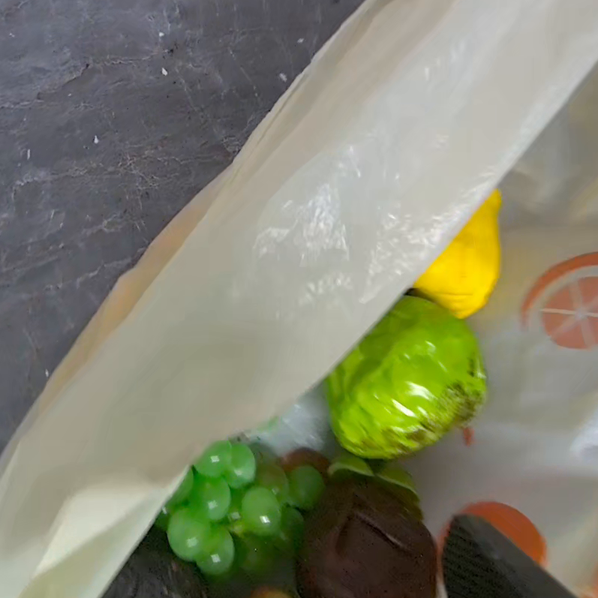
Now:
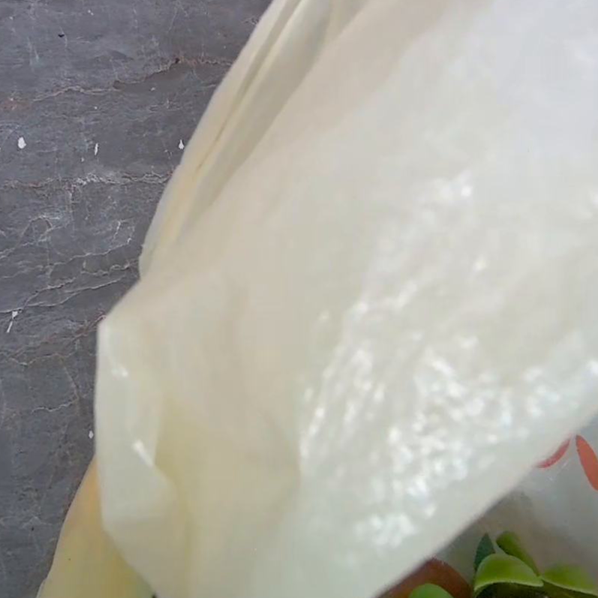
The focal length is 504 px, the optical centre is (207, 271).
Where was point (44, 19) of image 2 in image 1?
out of view
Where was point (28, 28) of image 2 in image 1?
out of view
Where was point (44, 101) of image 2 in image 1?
out of view
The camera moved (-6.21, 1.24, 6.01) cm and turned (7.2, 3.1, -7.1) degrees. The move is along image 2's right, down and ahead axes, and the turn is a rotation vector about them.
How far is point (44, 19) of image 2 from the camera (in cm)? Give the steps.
Match in image 1: out of view, so can't triangulate
Depth by eye ≈ 25.3 cm
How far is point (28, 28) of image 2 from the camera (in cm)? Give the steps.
Match in image 1: out of view, so can't triangulate
Depth by eye ≈ 25.0 cm
